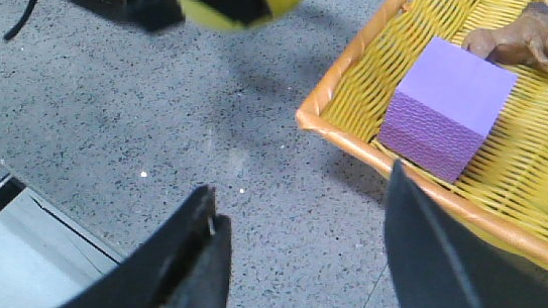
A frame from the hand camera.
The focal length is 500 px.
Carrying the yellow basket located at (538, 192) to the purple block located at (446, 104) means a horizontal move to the left in the frame.
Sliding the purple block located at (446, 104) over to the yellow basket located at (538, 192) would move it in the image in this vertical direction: down.
